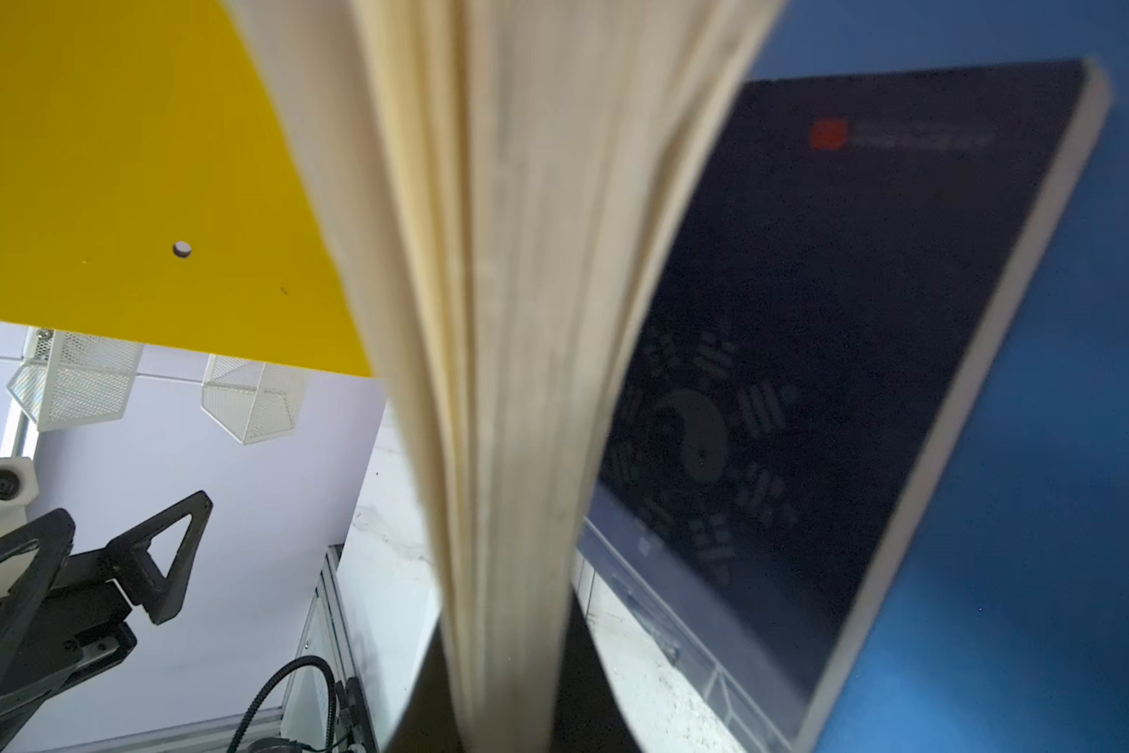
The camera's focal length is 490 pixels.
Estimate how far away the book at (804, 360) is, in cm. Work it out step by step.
True size ≈ 12.6 cm
Edge pixels: (672, 647), (939, 70)
Apparent size = √((939 − 672)² + (647 − 70)²) = 636 px
Depth = focal length × true size / apparent size = 490 × 12.6 / 636 = 9.7 cm
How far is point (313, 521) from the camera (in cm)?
76.2
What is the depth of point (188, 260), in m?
0.182
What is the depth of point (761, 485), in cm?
10.6
